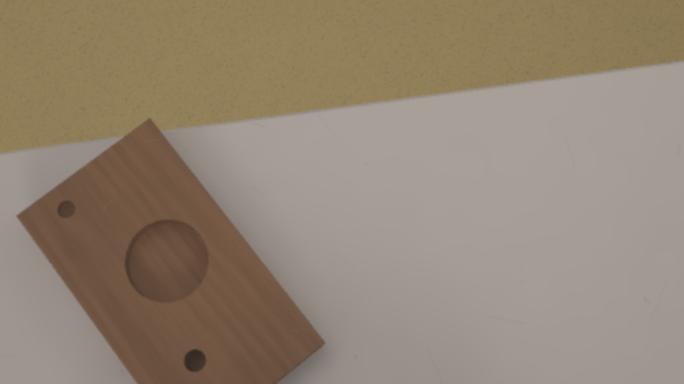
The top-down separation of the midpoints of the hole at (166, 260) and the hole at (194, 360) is 2.1 inches.
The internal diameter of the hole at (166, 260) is 1.7 inches.
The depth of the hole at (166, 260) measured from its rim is 0.4 inches.
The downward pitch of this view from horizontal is 77°.
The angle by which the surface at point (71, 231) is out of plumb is 90°.
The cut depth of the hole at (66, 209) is 0.2 inches.
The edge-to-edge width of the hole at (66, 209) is 0.4 inches.
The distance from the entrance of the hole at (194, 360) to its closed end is 0.6 inches.
